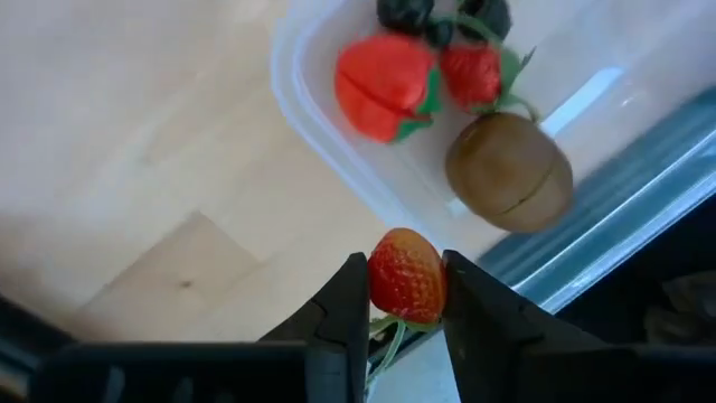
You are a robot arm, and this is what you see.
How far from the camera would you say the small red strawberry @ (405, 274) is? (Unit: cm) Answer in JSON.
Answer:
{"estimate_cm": 9.0}
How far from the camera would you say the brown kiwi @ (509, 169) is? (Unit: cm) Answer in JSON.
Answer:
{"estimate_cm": 16.7}
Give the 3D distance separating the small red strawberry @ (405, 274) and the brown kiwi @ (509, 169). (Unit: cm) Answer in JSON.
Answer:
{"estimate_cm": 10.2}
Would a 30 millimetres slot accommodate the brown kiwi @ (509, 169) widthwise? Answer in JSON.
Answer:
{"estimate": false}
